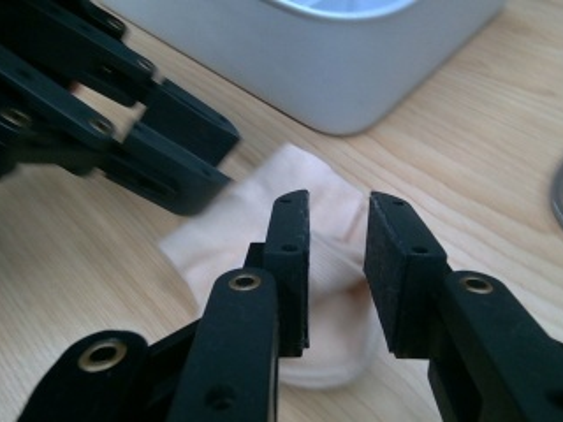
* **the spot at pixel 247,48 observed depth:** 8 in
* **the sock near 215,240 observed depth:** 7 in
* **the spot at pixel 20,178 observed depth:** 9 in
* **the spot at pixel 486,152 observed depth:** 8 in
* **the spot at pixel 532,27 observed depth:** 11 in
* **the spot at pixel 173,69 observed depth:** 11 in
